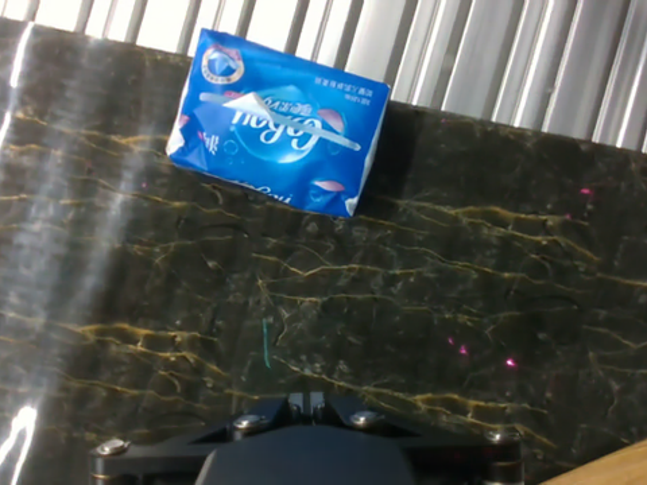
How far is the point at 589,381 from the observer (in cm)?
46.8

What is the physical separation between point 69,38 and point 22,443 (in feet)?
1.02

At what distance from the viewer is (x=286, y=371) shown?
466 millimetres

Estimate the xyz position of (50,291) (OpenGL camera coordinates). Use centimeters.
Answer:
(-20.7, -3.7, -46.3)

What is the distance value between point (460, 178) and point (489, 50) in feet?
0.33

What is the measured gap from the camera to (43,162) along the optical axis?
18.20 inches

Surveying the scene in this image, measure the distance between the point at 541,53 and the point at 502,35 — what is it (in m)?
0.03

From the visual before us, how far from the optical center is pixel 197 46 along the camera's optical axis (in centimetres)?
42.0

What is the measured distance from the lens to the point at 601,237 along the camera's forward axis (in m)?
0.47

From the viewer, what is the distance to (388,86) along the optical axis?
424 mm

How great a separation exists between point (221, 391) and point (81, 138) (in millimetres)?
220

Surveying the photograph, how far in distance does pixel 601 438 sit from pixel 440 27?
1.105 ft

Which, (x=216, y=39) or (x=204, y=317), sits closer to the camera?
(x=216, y=39)

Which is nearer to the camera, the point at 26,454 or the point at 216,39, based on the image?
the point at 216,39

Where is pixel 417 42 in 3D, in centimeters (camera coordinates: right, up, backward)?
(7.2, 15.4, -46.8)

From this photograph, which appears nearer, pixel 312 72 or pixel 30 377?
pixel 312 72

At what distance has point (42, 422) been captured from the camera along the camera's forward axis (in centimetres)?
46.4

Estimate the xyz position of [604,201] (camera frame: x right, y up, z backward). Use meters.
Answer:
(0.213, 0.031, -0.467)

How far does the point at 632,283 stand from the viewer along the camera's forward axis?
18.39 inches

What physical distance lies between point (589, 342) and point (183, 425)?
0.32 meters

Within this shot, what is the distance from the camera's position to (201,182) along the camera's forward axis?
18.26 inches
